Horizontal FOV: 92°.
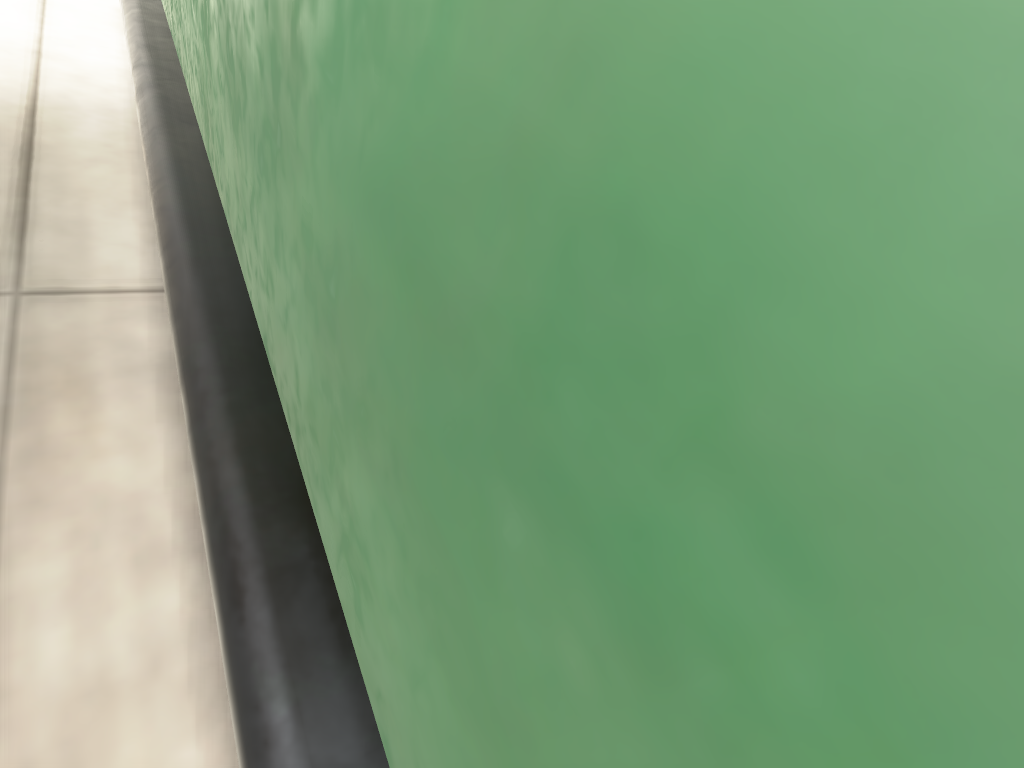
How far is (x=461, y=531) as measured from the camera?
0.467 feet

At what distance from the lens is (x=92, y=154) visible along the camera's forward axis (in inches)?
44.11

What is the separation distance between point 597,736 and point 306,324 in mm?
236

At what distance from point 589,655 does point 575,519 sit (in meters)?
0.028

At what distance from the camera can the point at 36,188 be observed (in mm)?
985

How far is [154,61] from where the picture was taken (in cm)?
98.6

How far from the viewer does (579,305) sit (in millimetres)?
90

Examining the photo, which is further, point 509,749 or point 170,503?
point 170,503

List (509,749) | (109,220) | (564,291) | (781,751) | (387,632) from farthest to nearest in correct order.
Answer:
(109,220) → (387,632) → (509,749) → (564,291) → (781,751)

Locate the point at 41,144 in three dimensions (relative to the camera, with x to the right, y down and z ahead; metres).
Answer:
(-1.029, -0.524, 1.084)

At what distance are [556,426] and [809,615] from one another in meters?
0.051

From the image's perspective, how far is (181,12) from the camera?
608mm

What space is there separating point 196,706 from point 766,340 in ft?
2.247

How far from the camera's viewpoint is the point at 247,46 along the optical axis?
305 millimetres

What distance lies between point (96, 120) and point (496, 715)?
1.659 meters

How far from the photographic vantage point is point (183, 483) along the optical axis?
0.682 meters

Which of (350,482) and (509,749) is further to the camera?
(350,482)

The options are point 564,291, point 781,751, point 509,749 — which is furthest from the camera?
point 509,749

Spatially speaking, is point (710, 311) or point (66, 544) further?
point (66, 544)

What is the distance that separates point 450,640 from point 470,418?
80 mm

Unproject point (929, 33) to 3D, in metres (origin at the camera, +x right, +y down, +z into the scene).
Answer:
(0.039, -0.033, 0.046)

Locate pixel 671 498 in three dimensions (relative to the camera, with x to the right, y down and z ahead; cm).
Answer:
(2.5, 1.8, 7.8)

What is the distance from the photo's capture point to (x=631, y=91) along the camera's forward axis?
0.074m
